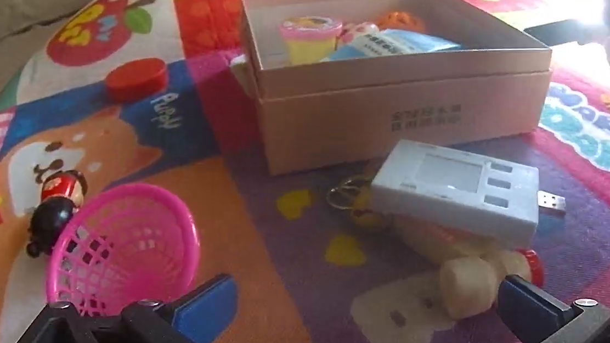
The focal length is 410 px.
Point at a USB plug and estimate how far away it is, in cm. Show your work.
Position in the image: (457, 192)
Endpoints: (380, 168), (539, 213)
Apparent size = √((539 - 380)² + (213 - 168)²) = 165 px
True size ≈ 7.8 cm
Distance from the camera = focal length × true size / apparent size = 410 × 7.8 / 165 = 19.4 cm
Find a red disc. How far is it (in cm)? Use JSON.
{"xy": [136, 79], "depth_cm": 32.5}
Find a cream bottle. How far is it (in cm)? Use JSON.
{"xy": [468, 287], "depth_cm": 16.5}
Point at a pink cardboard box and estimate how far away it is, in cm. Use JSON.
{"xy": [402, 112], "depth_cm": 24.7}
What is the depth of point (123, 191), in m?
0.165
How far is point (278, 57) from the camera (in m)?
0.319
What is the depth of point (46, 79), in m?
0.332
